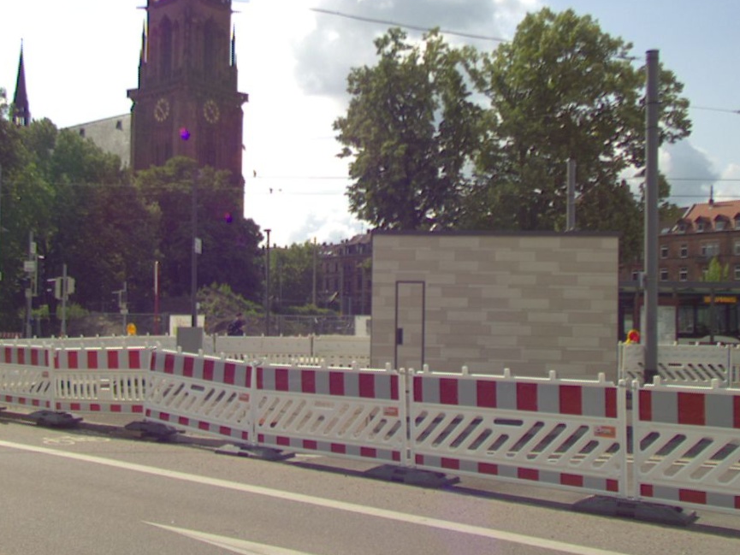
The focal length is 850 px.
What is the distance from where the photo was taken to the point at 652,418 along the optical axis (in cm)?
720

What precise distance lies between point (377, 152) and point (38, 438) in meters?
42.1

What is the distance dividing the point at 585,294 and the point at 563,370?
3.77 ft

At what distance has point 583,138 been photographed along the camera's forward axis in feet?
169

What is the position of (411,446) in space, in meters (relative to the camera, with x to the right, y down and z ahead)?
(0.56, 2.25, 11.78)

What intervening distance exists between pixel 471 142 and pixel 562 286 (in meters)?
46.4

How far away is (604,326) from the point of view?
1319 cm

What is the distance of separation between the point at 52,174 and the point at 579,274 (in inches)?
2215

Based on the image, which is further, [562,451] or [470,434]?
[470,434]

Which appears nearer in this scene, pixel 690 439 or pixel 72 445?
pixel 72 445

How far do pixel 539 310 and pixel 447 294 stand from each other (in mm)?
1363

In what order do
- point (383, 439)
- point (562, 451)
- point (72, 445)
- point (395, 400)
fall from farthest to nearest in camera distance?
1. point (383, 439)
2. point (562, 451)
3. point (72, 445)
4. point (395, 400)

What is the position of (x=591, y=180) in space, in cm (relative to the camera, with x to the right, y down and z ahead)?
(1321, -565, 5369)

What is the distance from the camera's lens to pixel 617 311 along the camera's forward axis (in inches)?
519

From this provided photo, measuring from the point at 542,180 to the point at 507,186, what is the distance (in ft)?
7.15

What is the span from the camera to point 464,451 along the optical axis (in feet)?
37.6

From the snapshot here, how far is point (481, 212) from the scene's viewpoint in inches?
2126

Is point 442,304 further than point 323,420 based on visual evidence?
No

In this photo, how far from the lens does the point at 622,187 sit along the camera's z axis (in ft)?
186

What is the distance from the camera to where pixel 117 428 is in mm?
12699

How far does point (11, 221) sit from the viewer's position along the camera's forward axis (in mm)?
53029

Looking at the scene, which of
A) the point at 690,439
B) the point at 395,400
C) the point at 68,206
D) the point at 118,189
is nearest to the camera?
the point at 395,400

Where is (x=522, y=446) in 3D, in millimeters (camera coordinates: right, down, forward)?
(2075, 2272, 12022)
